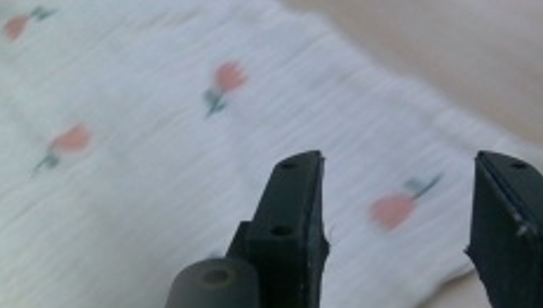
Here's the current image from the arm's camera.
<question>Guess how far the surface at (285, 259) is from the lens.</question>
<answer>0.073 m</answer>
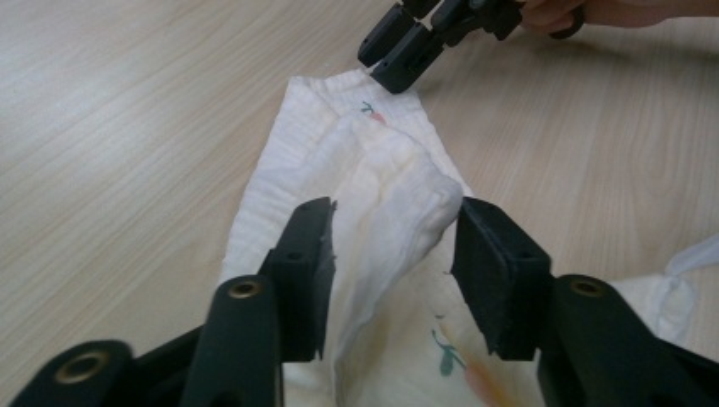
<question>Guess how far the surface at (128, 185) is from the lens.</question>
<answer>0.188 m</answer>
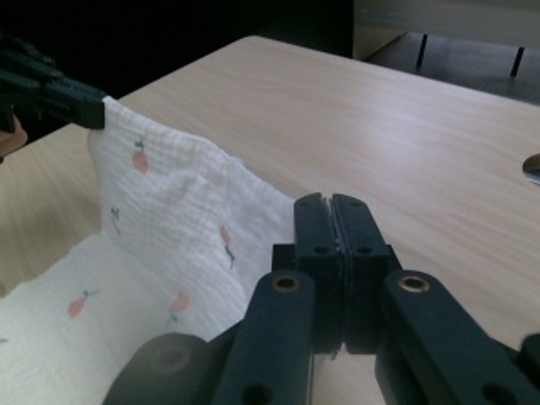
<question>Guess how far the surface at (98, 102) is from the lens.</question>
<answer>0.264 m</answer>
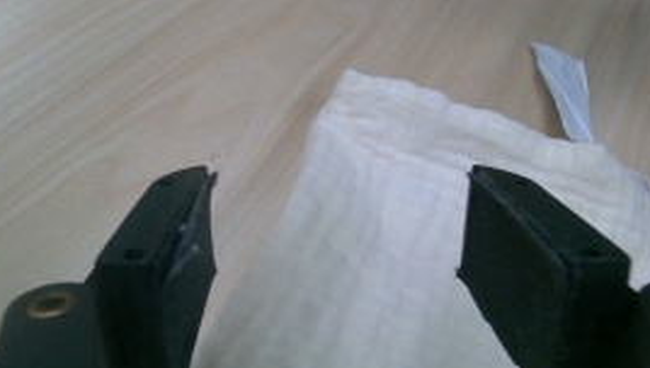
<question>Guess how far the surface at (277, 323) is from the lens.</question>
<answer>0.164 m</answer>
